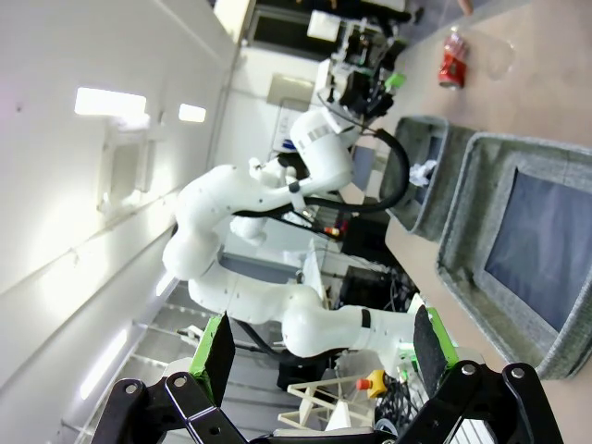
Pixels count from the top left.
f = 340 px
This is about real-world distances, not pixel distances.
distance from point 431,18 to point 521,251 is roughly 3.5 meters
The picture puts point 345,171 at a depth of 0.7 meters.
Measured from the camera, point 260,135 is 5.3 meters away.
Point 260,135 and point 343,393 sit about 4.1 meters from each other.
